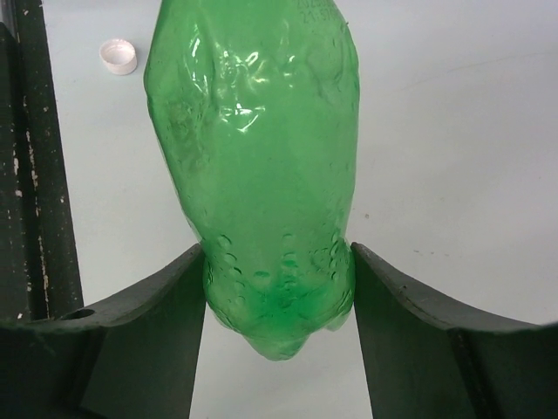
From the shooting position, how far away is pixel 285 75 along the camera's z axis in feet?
0.26

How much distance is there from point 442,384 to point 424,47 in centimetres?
43.6

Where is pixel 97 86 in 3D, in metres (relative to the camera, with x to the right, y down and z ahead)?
(-0.173, -0.116, 0.314)

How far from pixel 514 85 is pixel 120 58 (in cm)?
45.1

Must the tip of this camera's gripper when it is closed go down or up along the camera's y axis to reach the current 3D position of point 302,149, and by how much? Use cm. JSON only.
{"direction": "up", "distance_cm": 3.3}

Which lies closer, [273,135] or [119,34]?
[273,135]

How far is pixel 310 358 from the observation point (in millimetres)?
272

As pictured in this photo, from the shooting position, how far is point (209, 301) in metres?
0.13

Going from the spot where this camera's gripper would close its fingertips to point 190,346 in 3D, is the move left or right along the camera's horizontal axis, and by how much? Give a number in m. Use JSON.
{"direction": "left", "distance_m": 0.030}

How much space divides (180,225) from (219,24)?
23.1 centimetres

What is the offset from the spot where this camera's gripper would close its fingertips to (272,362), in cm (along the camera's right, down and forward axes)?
(-0.7, 10.1, 11.6)

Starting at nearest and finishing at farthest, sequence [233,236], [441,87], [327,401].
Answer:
[233,236] < [327,401] < [441,87]

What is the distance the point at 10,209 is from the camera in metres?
0.27

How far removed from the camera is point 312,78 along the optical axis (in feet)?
0.27

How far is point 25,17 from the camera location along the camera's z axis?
12.99 inches

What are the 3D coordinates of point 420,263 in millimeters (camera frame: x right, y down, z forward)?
(128, 48, 316)

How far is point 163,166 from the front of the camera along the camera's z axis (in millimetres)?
301

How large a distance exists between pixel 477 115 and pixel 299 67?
0.39 meters

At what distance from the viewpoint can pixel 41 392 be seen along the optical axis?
5.0cm

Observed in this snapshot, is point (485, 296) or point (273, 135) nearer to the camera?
point (273, 135)

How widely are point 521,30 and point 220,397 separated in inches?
22.27

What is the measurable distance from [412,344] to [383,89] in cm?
35.0

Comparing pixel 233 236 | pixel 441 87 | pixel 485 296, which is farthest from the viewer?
pixel 441 87

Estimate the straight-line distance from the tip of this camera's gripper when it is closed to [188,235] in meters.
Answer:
0.16

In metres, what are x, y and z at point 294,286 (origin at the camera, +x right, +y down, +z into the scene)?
(0.004, 0.025, 0.113)

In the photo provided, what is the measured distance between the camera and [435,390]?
0.07 metres

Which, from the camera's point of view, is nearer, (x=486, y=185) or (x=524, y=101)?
(x=486, y=185)
